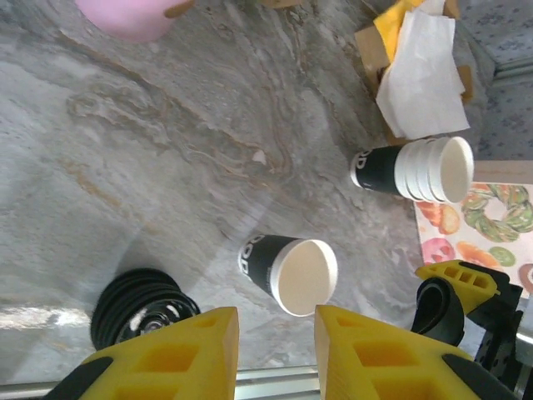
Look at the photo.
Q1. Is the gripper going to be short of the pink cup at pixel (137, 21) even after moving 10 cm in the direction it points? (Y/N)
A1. Y

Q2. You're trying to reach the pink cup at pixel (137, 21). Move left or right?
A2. Left, judging by the image.

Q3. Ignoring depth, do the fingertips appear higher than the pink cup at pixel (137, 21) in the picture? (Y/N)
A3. N.

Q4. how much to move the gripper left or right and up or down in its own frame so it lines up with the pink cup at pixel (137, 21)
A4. Go 12.4 cm left and 9.2 cm up.

